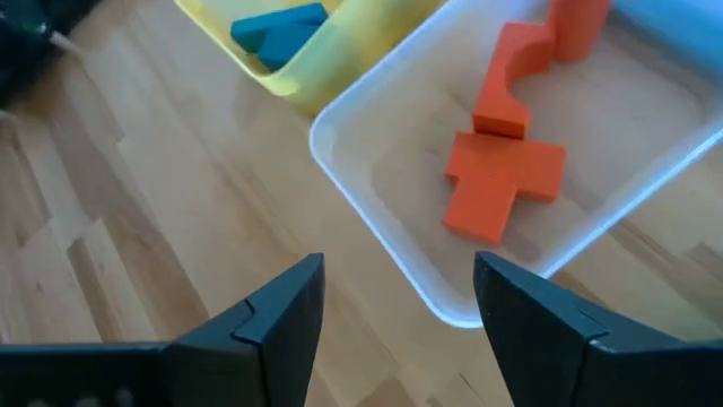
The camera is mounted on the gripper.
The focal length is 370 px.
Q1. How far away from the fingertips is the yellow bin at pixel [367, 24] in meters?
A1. 0.171 metres

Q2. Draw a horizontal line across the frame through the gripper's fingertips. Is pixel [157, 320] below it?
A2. Yes

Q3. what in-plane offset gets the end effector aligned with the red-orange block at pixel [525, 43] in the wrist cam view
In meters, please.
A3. Right 0.077 metres, up 0.068 metres

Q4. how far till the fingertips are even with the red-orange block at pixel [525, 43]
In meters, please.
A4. 0.126 metres

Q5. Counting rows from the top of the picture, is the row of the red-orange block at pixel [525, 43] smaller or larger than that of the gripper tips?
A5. Smaller

